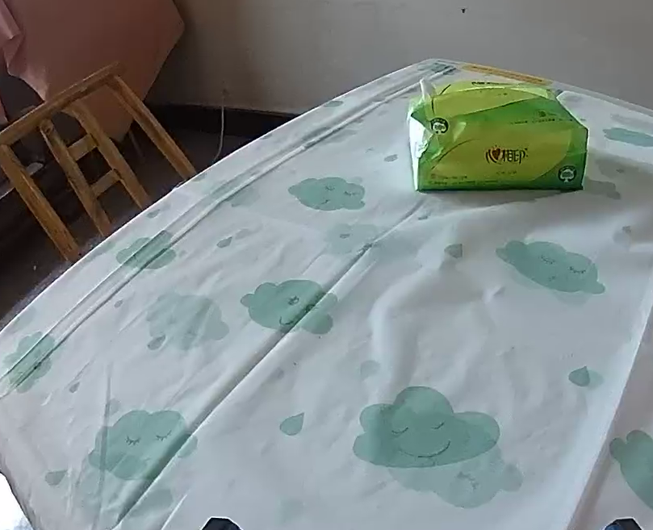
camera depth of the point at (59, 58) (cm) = 162.1
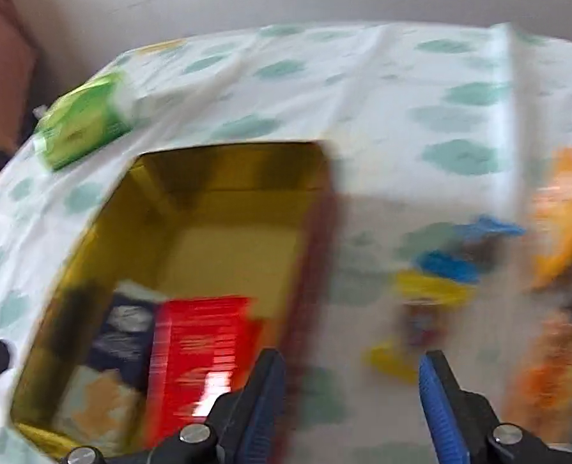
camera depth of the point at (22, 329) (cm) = 30.1
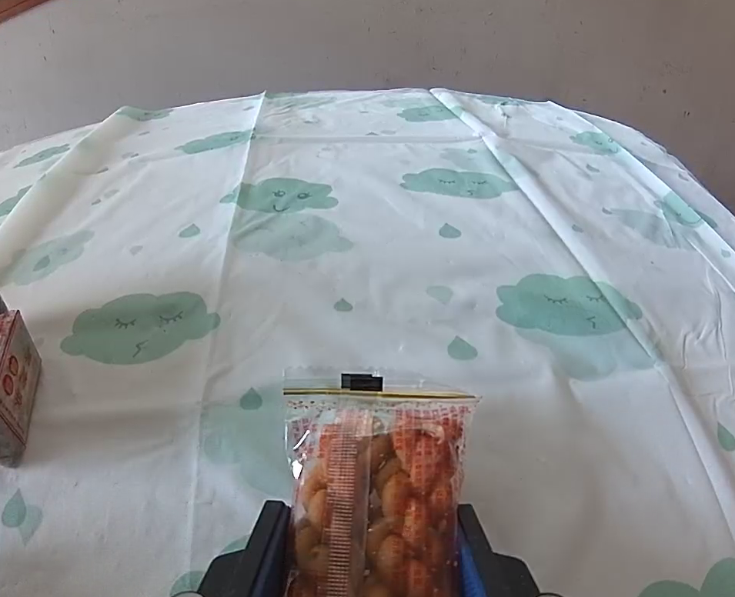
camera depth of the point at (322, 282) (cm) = 20.4
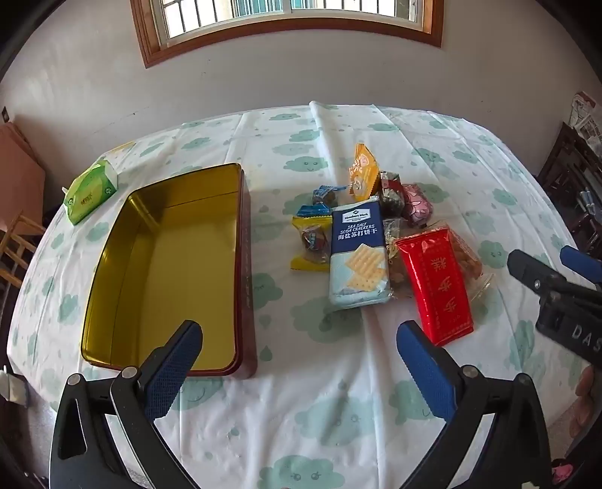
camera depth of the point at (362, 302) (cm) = 18.4
